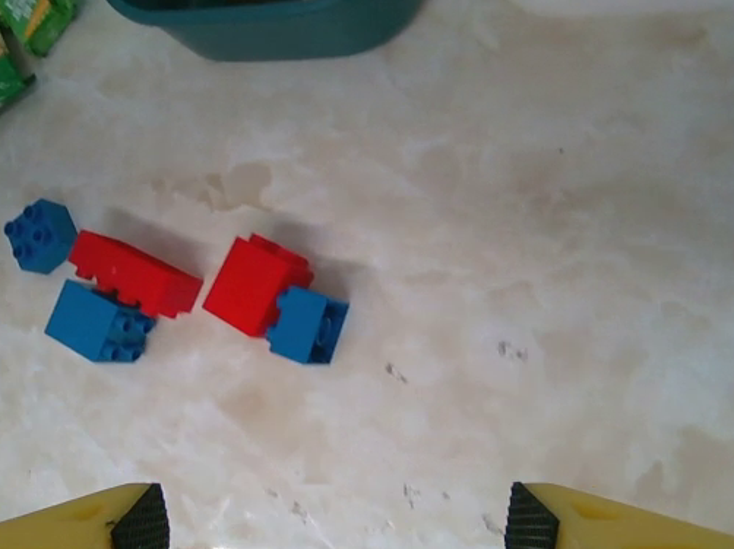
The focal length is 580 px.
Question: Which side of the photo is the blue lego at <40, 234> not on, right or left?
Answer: Right.

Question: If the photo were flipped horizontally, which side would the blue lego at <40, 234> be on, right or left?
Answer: Right.

